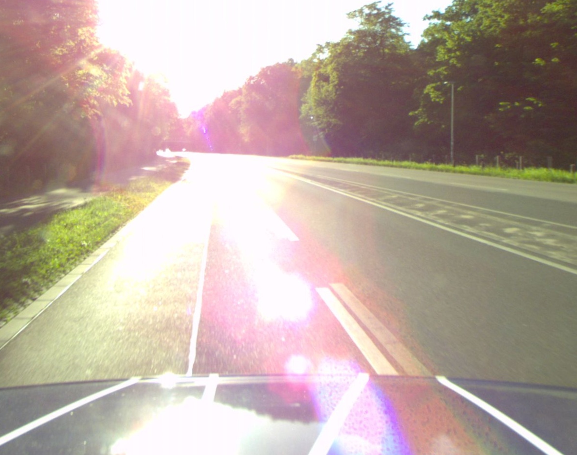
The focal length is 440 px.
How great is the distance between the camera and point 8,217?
993 centimetres

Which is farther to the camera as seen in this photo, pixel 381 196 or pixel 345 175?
pixel 345 175

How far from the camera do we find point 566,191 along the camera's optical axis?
14.8m

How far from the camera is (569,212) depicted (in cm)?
1090

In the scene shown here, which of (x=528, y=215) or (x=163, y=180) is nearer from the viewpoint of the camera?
(x=528, y=215)

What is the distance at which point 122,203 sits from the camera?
41.4 ft

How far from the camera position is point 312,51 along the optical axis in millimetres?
69791

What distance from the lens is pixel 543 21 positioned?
1137 inches

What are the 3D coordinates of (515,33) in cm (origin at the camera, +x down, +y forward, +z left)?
(-1305, 3065, -1483)

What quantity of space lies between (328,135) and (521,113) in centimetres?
3246

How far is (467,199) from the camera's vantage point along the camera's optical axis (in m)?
13.2

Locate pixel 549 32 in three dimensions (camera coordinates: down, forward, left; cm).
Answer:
(-1310, 3092, -1696)

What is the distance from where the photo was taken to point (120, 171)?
28.9 meters

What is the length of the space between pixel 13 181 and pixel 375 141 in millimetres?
36007

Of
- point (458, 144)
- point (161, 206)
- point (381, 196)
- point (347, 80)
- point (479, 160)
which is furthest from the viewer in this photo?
point (347, 80)

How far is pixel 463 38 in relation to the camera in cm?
3321

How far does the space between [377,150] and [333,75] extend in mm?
10885

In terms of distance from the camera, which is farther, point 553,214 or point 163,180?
point 163,180

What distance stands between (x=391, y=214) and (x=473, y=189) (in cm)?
613

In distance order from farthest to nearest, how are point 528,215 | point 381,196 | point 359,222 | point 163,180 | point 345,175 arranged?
point 345,175 > point 163,180 > point 381,196 > point 528,215 > point 359,222

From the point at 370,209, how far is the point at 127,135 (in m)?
36.4

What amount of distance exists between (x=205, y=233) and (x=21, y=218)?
16.2 feet

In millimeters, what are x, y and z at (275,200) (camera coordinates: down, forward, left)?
(-809, 13173, 480)
